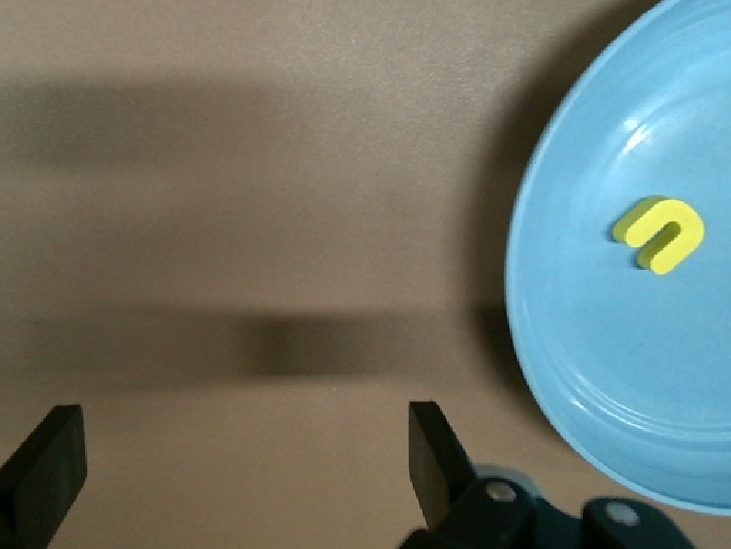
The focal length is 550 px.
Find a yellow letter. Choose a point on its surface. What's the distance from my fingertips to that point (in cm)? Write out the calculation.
Where the fingertips would meet: at (247, 409), depth: about 16.4 cm
Yellow letter: at (660, 233), depth: about 19.7 cm
Forward = object depth - fingertip depth = 19.7 - 16.4 = 3.3 cm
Right of the fingertips: about 14.6 cm
Down from the fingertips: about -5.1 cm
Total distance = sqrt(forward^2 + right^2 + down^2) = sqrt(3.3^2 + 14.6^2 + (-5.1)^2) = 15.8 cm
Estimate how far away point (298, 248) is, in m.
0.20
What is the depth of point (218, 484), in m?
0.22
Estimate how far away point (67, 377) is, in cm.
21.0
